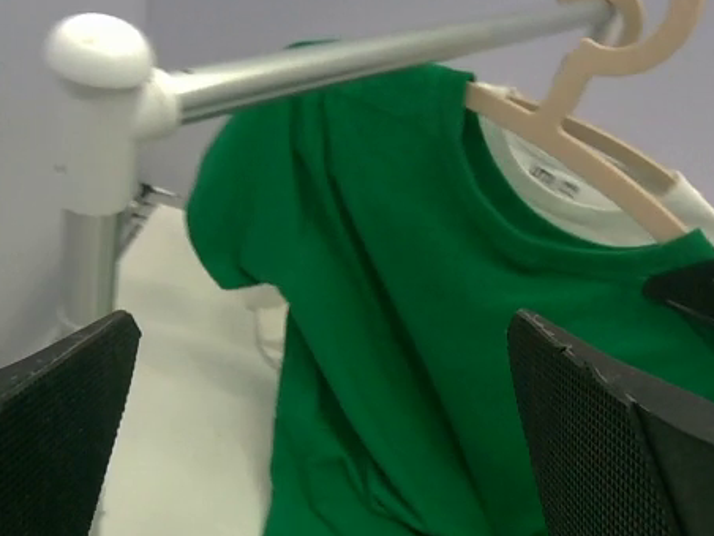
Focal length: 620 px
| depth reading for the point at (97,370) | 12.8 cm |
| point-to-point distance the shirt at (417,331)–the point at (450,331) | 3.0 cm |
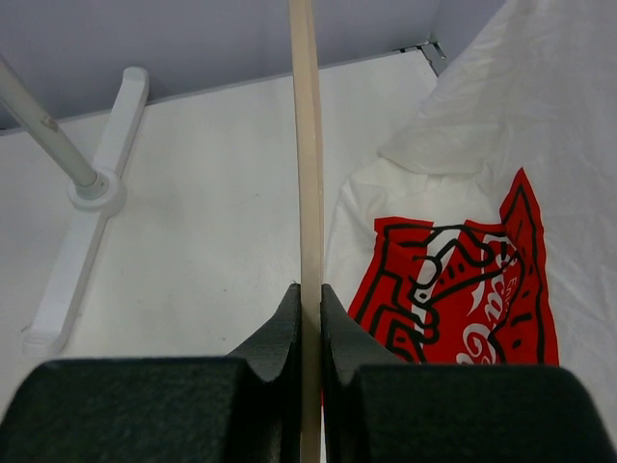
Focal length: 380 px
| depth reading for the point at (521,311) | 30.6 cm |
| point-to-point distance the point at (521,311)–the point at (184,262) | 34.2 cm |
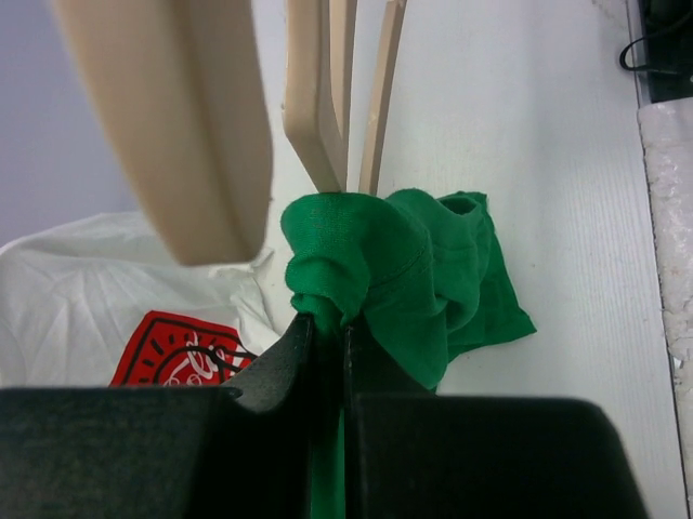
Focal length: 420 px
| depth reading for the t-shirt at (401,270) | 14.8 cm |
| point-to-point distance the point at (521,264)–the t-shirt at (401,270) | 36.0 cm |
